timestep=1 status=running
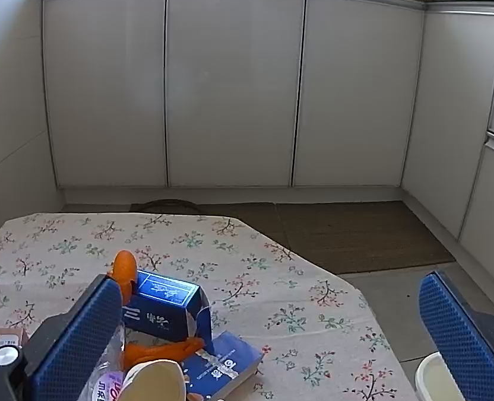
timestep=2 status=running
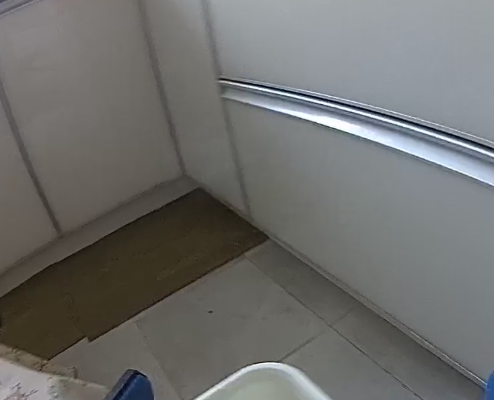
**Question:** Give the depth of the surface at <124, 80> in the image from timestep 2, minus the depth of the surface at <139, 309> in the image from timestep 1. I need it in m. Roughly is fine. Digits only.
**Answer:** 0.64

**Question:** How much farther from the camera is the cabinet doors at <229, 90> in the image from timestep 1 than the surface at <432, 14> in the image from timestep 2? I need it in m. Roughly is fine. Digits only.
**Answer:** 0.71

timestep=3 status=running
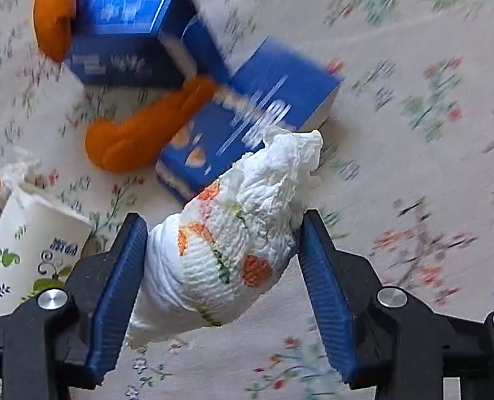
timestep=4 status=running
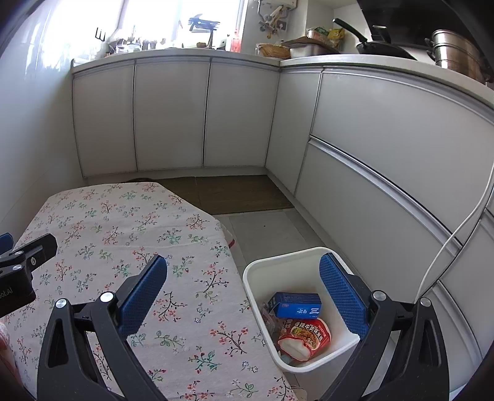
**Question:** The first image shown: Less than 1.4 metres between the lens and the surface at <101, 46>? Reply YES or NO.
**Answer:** YES

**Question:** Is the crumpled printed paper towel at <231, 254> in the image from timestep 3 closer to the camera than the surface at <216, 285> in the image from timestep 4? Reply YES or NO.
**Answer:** YES

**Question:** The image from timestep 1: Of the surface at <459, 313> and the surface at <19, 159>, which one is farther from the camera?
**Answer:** surface at <19, 159>

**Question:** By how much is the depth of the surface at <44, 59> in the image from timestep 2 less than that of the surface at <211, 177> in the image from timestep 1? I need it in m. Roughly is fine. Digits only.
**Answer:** 0.26

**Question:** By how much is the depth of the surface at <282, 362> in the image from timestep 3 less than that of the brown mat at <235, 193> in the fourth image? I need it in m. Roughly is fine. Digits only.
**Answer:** 0.87

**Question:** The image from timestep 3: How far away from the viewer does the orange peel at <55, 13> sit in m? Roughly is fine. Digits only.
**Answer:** 0.19

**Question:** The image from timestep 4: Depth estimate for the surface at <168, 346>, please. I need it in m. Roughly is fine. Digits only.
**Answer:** 0.19

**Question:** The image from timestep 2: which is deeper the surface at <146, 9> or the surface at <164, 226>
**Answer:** surface at <164, 226>

